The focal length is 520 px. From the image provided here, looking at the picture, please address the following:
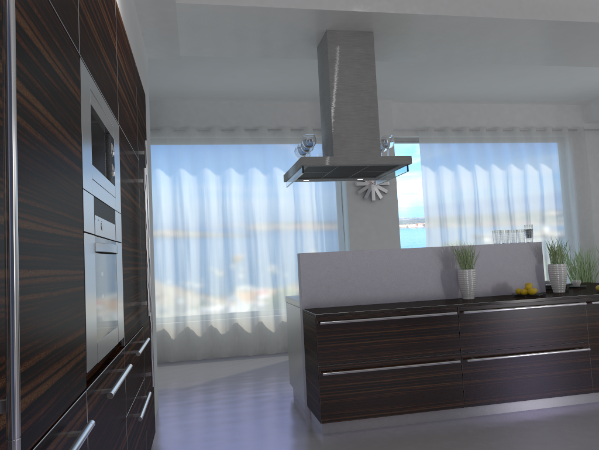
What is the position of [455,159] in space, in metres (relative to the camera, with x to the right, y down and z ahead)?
(2.33, -0.99, 7.77)

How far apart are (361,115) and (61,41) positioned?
333 cm

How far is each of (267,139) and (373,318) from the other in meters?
4.05

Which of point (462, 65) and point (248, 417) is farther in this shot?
point (462, 65)

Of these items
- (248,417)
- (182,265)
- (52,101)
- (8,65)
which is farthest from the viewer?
(182,265)

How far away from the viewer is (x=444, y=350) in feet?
12.7

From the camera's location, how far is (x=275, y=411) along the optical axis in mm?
4319

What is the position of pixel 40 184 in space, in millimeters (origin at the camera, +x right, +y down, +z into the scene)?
(-565, -87, 1130)

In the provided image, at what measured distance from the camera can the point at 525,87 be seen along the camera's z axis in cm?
726

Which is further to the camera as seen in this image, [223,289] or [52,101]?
[223,289]

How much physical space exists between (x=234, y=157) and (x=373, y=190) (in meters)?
1.99

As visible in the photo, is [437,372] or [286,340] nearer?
[437,372]

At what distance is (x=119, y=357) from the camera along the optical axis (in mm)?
2144

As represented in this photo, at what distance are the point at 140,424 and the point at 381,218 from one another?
17.0 feet

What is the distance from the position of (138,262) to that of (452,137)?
5.98m

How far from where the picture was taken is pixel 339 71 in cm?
444

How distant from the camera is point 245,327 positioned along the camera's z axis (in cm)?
695

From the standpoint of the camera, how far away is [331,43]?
4.45 meters

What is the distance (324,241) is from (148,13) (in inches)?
161

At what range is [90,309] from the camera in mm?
1603

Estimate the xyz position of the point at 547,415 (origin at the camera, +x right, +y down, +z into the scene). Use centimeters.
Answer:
(185, 142, 387)

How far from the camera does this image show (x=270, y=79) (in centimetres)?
647

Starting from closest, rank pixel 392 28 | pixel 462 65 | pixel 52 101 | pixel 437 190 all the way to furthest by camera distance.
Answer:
pixel 52 101 < pixel 392 28 < pixel 462 65 < pixel 437 190
